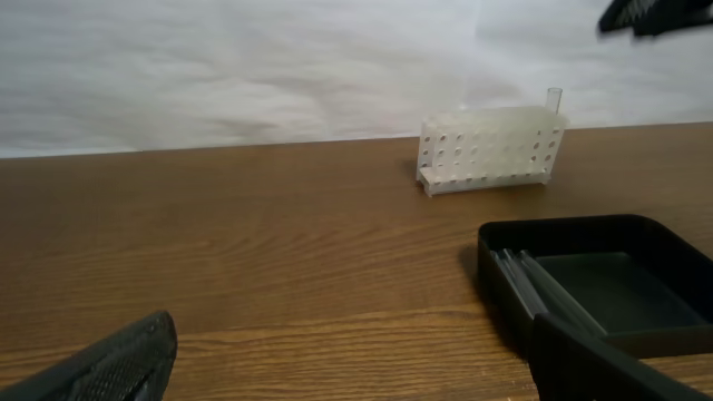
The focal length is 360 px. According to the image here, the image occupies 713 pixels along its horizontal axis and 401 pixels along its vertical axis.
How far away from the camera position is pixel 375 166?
0.552m

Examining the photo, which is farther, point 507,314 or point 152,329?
point 507,314

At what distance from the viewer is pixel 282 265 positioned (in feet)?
1.204

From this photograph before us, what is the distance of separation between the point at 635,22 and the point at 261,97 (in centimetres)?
47.4

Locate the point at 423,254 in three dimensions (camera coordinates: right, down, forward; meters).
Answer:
(0.079, 0.055, 0.379)

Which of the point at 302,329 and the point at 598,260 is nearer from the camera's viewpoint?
the point at 302,329

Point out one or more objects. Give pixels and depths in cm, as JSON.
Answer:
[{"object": "tray", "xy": [624, 227], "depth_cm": 36.1}]

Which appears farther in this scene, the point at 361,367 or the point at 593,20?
the point at 593,20

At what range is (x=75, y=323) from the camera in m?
0.304

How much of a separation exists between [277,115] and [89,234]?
317 mm

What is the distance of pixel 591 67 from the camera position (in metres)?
0.616

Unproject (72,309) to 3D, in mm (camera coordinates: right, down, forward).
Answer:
(-245, 96, 319)

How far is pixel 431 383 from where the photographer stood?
0.258 meters

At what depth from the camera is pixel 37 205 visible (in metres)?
0.464

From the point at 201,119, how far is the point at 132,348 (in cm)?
56.6

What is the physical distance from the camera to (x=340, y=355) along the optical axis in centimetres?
27.8

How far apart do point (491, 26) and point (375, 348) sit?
0.519 metres

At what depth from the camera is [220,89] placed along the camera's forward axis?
0.566 m
